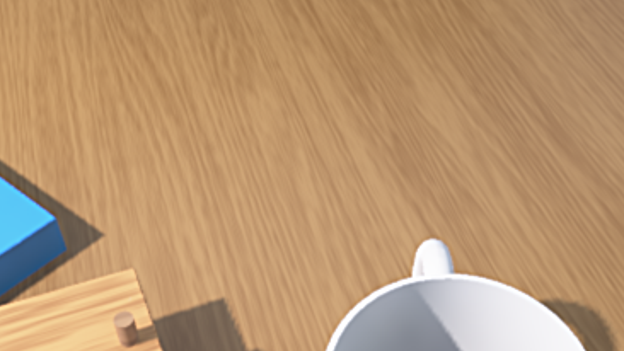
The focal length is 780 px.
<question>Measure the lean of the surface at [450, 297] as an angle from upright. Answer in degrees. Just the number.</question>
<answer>0</answer>
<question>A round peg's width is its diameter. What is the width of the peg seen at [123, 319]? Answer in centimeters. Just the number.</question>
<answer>0.7</answer>
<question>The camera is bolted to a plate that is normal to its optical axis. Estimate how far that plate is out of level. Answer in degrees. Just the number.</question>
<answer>46</answer>
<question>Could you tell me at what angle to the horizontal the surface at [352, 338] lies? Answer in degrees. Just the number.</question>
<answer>89</answer>
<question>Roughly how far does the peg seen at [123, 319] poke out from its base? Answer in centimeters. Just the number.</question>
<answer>1.2</answer>
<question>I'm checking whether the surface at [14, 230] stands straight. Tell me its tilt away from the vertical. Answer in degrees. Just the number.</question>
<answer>89</answer>
